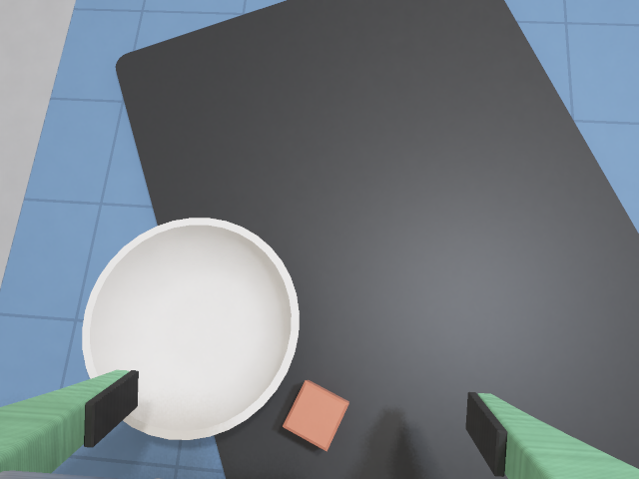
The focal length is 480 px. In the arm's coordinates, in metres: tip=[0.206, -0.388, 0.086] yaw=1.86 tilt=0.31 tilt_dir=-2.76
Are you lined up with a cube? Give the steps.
Cube: pixel (316, 414)
Where the gripper would land: (310, 393)
Offset right in the image ≈ 0.002 m
Offset up in the image ≈ -0.007 m
Image right, in the arm's axes = (cos(yaw), sin(yaw)) = (cos(1.86), sin(1.86)) = (-0.285, 0.958)
Image up, in the arm's axes = (-sin(yaw), cos(yaw)) = (-0.958, -0.285)
Move = offset right × image right + offset up × image up = 0.002 × (-0.285, 0.958) + (-0.007) × (-0.958, -0.285) = (0.006, 0.004) m
Target = tip + move = (0.206, -0.388) + (0.006, 0.004) = (0.212, -0.384) m
Length of the move = √(0.006² + 0.004²) = 0.007 m
Lined up (within 0.02 m)? 0.007 < 0.02, so yes
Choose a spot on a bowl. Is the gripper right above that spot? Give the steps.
Bowl: pixel (194, 325)
Where the gripper would land: (310, 393)
Offset right in the image ≈ -0.053 m
Offset up in the image ≈ 0.024 m
Image right, in the arm's axes = (cos(yaw), sin(yaw)) = (cos(1.86), sin(1.86)) = (-0.285, 0.958)
Image up, in the arm's axes = (-sin(yaw), cos(yaw)) = (-0.958, -0.285)
Move = offset right × image right + offset up × image up = -0.053 × (-0.285, 0.958) + 0.024 × (-0.958, -0.285) = (-0.008, -0.058) m
Target = tip + move = (0.206, -0.388) + (-0.008, -0.058) = (0.198, -0.446) m
Length of the move = √((-0.008)² + (-0.058)²) = 0.059 m
Lined up (within 0.02 m)? 0.059 ≥ 0.02, so no
